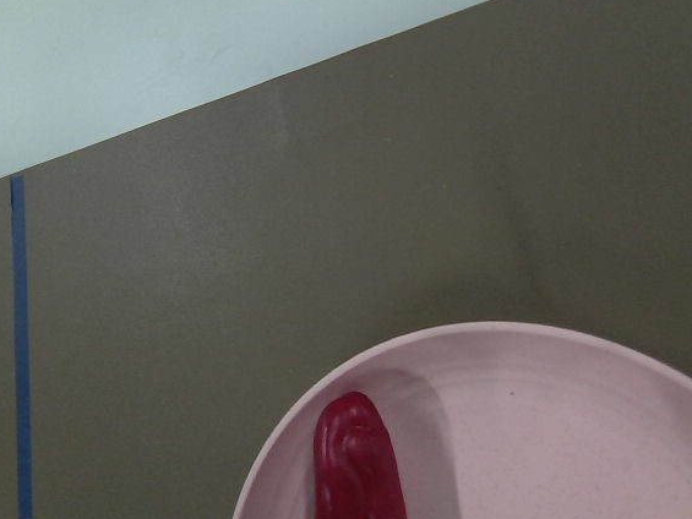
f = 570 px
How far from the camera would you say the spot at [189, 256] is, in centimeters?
27.7
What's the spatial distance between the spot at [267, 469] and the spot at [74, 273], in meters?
0.164
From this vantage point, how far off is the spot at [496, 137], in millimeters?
226
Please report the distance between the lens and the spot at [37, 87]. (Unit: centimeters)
46.8
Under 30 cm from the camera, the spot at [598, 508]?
yes
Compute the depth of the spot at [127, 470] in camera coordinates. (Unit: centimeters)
27.4
